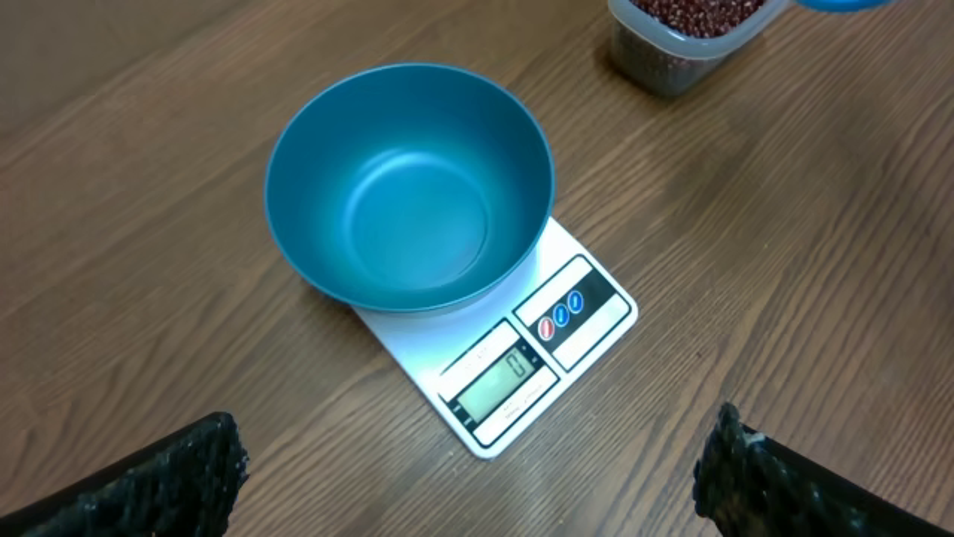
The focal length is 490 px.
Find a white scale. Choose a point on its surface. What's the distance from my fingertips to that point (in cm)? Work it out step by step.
Where the fingertips would meet: pixel (474, 441), depth ≈ 9.5 cm
White scale: pixel (495, 355), depth ≈ 32.2 cm
Ahead = object depth − fingertip depth = 32.2 − 9.5 = 22.7 cm
Right of the fingertips ≈ 1.2 cm
Down from the fingertips ≈ 2.3 cm
Total distance = √(ahead² + right² + down²) = √(22.7² + 1.2² + 2.3²) = 22.8 cm
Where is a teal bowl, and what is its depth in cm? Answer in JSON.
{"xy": [412, 179], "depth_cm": 35.1}
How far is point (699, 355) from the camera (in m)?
0.34
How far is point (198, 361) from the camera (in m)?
0.34
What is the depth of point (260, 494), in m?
0.30
